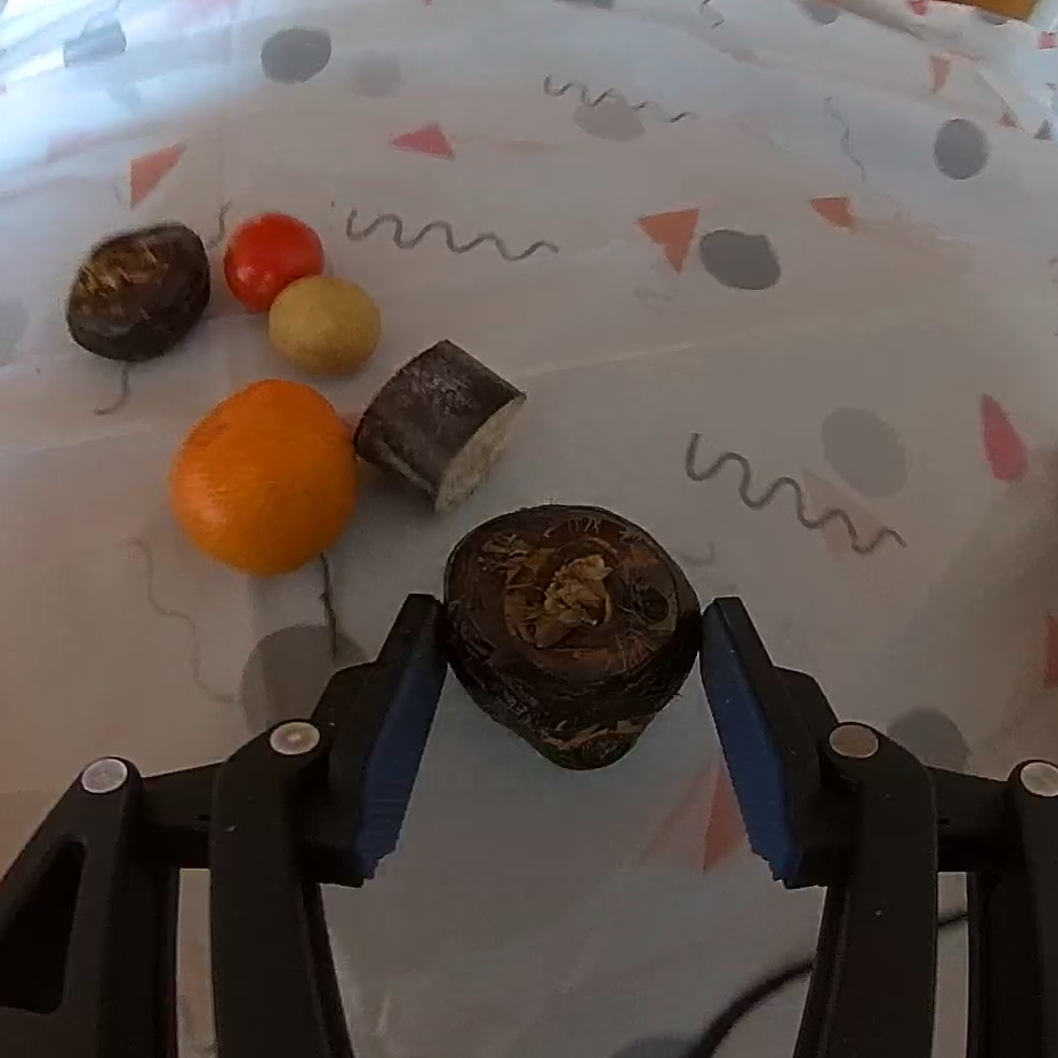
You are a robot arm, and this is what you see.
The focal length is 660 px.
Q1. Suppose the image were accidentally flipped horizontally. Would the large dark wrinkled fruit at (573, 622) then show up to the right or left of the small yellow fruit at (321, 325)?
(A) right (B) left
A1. (B)

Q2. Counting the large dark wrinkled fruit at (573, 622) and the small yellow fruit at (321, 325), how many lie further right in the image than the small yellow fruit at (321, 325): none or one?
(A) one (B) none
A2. (A)

